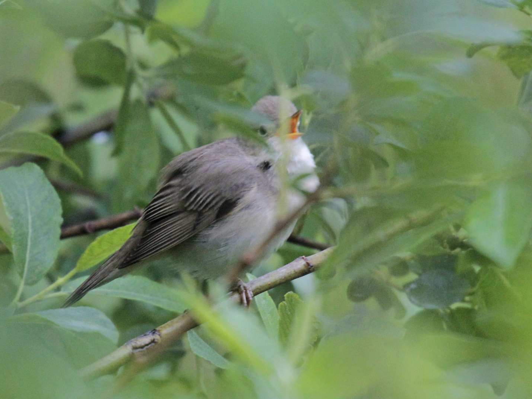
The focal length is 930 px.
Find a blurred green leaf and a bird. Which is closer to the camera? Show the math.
Blurred green leaf: pixel (22, 147), depth ≈ 34.9 cm
Bird: pixel (220, 203), depth ≈ 41.4 cm
Comparison: 34.9 < 41.4
Closer: blurred green leaf
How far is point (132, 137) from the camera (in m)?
0.40
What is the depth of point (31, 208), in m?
0.33
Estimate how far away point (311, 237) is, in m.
0.40
